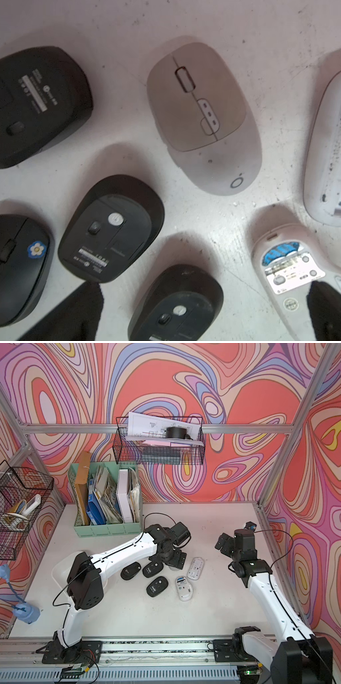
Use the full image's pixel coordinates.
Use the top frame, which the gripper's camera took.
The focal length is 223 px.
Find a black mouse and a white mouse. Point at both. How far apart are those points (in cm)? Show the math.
Black mouse: at (176, 310), depth ~ 17.6 cm
White mouse: at (287, 276), depth ~ 17.7 cm
Offset in the image plane ~ 9.2 cm
Depth offset = 17.7 - 17.6 = 0.1 cm
Straight-line distance = sqrt(offset in the image plane**2 + depth offset**2) = sqrt(9.2**2 + 0.1**2) = 9.2 cm
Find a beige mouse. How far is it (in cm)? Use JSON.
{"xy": [200, 117], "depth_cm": 15.3}
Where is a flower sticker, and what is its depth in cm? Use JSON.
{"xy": [37, 249], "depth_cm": 17.9}
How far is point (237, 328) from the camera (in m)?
0.217
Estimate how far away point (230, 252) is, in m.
0.201
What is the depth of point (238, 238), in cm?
19.8
